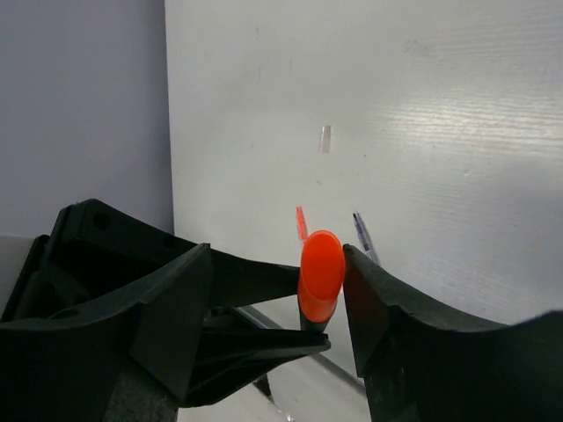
**Find an orange cap and give the pixel.**
column 321, row 268

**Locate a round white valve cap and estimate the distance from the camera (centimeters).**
This image doesn't seem to have a round white valve cap in it.

